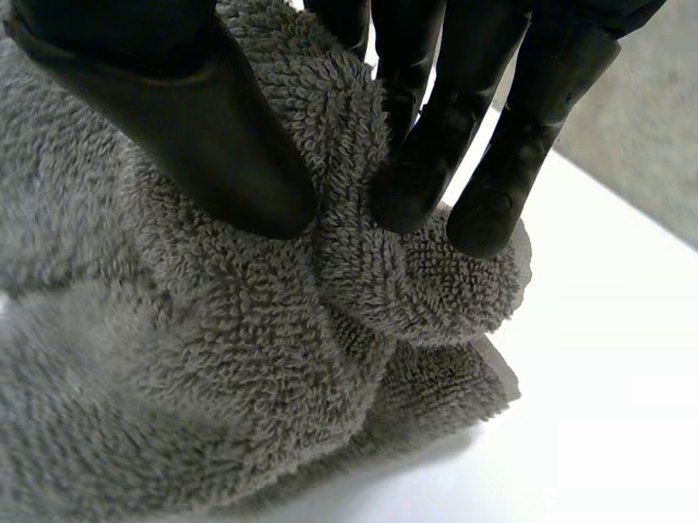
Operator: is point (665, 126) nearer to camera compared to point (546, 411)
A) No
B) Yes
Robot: A
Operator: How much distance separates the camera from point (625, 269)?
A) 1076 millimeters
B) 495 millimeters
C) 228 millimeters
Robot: B
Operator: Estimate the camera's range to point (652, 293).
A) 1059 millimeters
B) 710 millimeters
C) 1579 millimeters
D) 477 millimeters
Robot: D
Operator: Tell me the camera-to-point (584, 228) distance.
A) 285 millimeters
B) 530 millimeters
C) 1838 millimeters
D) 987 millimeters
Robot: B
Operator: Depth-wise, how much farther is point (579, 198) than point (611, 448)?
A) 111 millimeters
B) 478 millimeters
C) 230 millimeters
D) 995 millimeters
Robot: C
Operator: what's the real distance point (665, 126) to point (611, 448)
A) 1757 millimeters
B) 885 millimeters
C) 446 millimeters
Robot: C
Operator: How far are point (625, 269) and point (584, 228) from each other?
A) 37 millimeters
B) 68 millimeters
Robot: B
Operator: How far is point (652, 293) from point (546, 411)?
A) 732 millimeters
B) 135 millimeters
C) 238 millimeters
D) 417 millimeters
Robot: C
